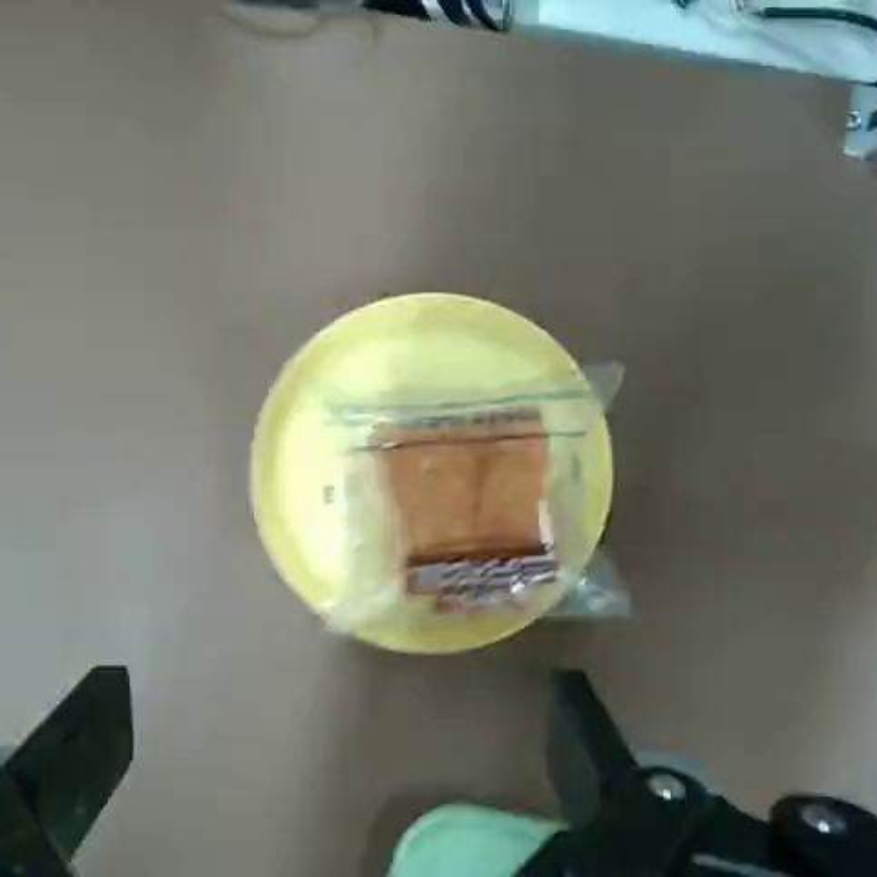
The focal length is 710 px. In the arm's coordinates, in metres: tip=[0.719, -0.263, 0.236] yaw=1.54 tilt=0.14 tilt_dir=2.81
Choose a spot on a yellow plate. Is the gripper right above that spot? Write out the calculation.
Yellow plate: pixel (437, 338)
Where the gripper would land: (356, 543)
Error right in the image ≈ 0.046 m
Error up in the image ≈ 0.110 m
Image right, in the arm's axes = (cos(yaw), sin(yaw)) = (cos(1.54), sin(1.54)) = (0.031, 1.000)
Image up, in the arm's axes = (-sin(yaw), cos(yaw)) = (-1.000, 0.031)
Move = error right · image right + error up · image up = 0.046 · (0.031, 1.000) + 0.110 · (-1.000, 0.031) = (-0.109, 0.049) m
Goal = tip + move = (0.719, -0.263) + (-0.109, 0.049) = (0.610, -0.214) m
Length of the move = √((-0.109)² + 0.049²) = 0.120 m
Lined up (within 0.02 m)? 0.120 ≥ 0.02, so no
